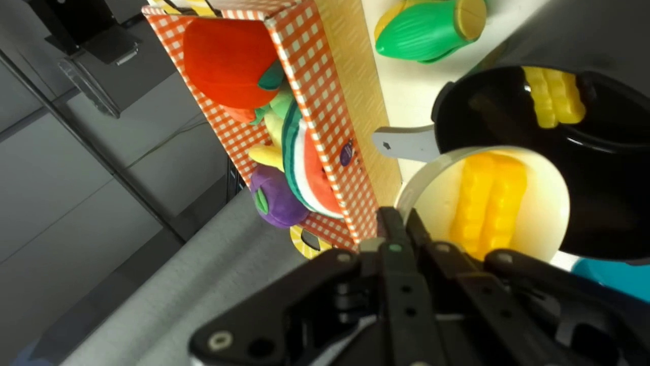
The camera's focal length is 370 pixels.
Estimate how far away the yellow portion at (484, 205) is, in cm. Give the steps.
Actual size ~ 2.9 cm
Edges: (458, 200), (518, 213)
Size in pixels = sqrt((518 - 458)**2 + (213 - 200)**2) = 61 px
Distance = focal length * actual size / size in pixels = 370 * 2.9 / 61 = 17.6 cm
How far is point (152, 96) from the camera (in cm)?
228.5
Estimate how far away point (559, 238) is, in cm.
17.4
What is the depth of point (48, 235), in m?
2.169
